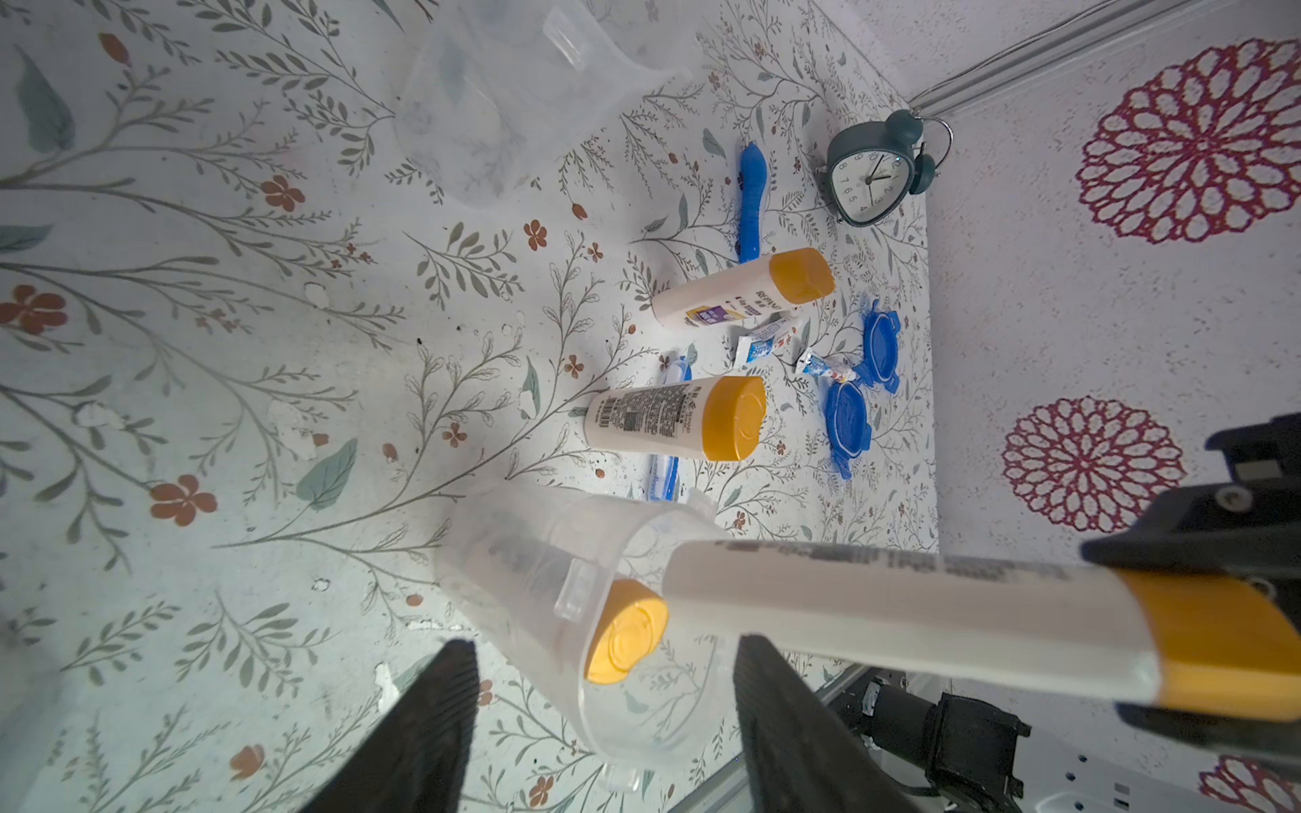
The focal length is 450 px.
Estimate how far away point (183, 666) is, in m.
0.175
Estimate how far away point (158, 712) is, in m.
0.170
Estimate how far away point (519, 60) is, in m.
0.153
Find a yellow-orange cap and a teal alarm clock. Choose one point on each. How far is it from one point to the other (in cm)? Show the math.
Yellow-orange cap: pixel (738, 396), depth ≈ 21.0 cm
Teal alarm clock: pixel (878, 171), depth ≈ 47.1 cm
Offset in the image plane ≈ 30.9 cm
Depth offset = 47.1 - 21.0 = 26.1 cm
Straight-line distance = √(offset in the image plane² + depth offset²) = √(30.9² + 26.1²) = 40.4 cm
